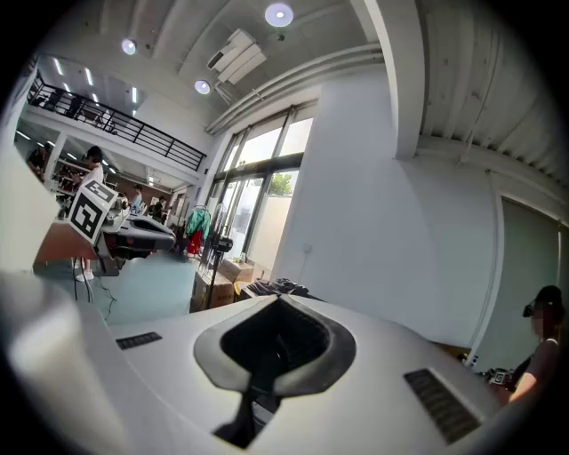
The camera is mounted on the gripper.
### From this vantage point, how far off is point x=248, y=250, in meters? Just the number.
2.43

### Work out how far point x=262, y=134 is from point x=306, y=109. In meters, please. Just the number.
1.28

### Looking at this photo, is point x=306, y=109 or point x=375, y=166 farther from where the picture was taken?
point x=306, y=109

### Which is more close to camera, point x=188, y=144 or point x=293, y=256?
point x=293, y=256

